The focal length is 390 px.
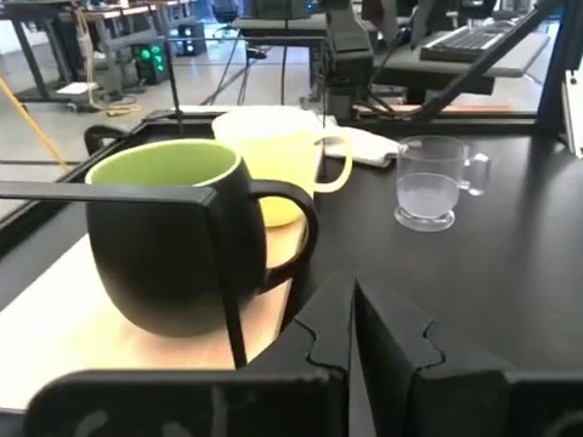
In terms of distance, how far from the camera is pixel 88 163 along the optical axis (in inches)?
24.93

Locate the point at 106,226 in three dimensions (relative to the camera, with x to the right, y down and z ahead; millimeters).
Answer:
(-99, 4, 217)

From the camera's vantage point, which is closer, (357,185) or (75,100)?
(357,185)

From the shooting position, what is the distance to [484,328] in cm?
31.4

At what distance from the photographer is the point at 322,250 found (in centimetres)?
41.8

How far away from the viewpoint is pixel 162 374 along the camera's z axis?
3.6 centimetres

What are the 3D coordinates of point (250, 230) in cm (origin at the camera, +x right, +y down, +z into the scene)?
(-2.5, 0.7, 24.7)

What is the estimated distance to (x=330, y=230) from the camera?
1.482 feet

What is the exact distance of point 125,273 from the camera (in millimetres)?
225

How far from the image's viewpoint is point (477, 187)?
1.635ft

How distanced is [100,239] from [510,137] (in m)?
0.676

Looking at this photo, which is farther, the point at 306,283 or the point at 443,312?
the point at 306,283

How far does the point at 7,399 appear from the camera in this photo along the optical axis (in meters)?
0.245

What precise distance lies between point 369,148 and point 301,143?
0.931ft

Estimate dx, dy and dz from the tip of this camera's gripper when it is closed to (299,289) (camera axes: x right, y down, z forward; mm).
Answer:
(-9, 47, 261)

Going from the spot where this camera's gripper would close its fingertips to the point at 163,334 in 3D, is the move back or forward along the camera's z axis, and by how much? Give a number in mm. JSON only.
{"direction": "forward", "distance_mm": 151}

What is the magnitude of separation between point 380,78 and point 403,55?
8.4 centimetres

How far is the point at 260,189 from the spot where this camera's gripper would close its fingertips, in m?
0.150

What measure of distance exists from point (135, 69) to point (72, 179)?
4732 mm

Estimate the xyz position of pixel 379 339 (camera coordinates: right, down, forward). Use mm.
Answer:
(18, 24, 76)

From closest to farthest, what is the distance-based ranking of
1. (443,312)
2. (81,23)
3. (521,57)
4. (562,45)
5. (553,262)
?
(443,312) < (553,262) < (562,45) < (521,57) < (81,23)

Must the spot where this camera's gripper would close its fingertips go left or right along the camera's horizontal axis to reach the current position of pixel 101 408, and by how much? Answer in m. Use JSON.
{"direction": "left", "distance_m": 0.035}

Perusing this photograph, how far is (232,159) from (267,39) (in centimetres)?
103.0

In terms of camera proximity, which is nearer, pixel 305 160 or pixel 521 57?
pixel 305 160

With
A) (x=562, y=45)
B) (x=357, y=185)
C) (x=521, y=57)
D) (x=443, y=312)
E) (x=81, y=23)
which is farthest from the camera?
(x=81, y=23)

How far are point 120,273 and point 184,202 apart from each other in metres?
0.113

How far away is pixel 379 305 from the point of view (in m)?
0.081
